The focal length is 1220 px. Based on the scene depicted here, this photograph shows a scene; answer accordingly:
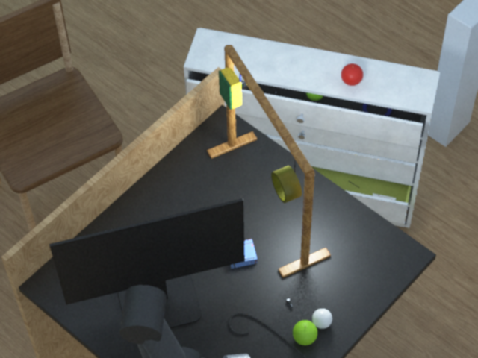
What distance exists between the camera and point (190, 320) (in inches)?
136.62

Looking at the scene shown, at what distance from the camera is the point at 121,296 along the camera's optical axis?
3517 millimetres

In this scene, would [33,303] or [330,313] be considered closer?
[330,313]

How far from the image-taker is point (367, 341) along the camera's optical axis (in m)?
4.39

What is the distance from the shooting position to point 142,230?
315.5 cm

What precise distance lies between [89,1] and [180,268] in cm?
226.9

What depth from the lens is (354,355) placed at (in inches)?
171.57

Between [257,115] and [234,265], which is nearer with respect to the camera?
[234,265]

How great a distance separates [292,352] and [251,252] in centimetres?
33.2

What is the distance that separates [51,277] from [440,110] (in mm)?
1845

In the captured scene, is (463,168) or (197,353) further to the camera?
(463,168)

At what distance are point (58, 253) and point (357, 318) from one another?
0.90 m

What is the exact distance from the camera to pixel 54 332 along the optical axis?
3.91 m

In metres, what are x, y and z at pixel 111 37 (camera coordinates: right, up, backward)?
(-0.546, 0.606, -5.209)

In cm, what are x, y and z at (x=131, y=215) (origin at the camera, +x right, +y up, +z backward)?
(-32.7, -11.2, -368.2)

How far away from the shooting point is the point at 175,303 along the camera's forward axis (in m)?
3.50

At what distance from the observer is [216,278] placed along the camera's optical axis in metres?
3.56
